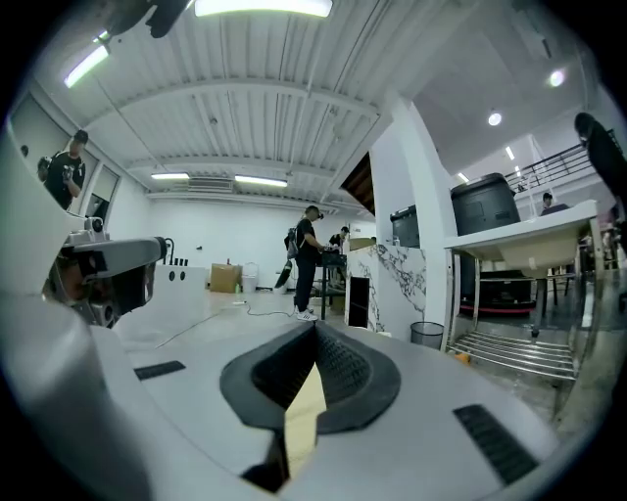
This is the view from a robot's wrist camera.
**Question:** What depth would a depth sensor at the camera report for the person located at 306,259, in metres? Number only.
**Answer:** 1.94

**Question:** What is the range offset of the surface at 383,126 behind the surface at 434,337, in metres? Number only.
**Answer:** 1.01

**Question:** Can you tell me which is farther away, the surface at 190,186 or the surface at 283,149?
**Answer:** surface at 190,186

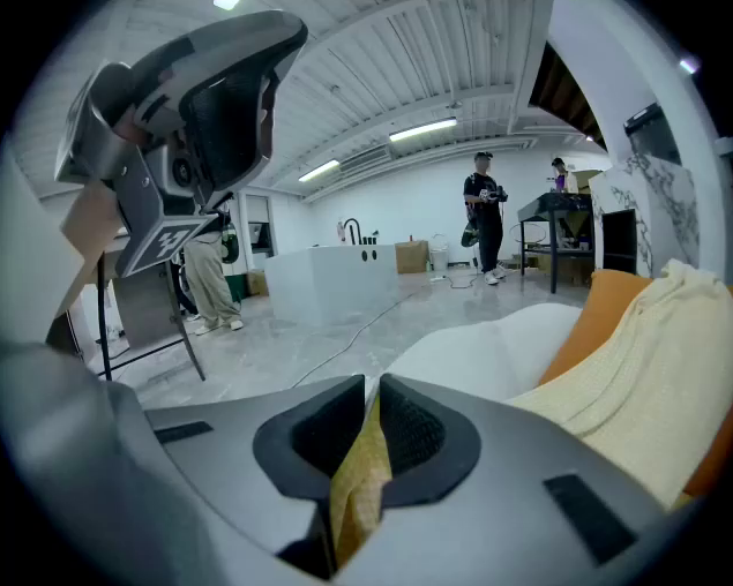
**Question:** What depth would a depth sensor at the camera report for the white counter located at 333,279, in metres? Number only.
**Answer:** 1.31

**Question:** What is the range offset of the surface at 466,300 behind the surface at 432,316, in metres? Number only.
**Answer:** 0.21

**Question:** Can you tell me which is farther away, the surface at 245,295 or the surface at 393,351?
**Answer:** surface at 245,295

